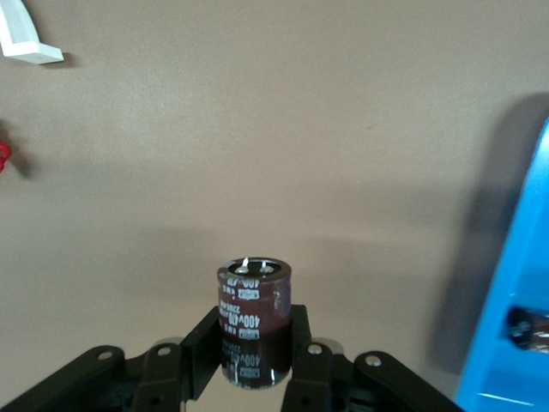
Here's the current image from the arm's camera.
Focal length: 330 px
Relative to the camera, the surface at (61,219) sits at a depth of 0.263 m.
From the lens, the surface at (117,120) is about 0.247 m away.
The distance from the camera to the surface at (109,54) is 0.239 m.
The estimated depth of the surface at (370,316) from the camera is 0.264 m.
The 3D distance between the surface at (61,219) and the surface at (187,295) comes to 0.117 m.
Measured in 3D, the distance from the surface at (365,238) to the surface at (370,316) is 0.064 m.
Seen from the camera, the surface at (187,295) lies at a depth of 0.268 m.
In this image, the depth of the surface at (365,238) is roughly 0.254 m.
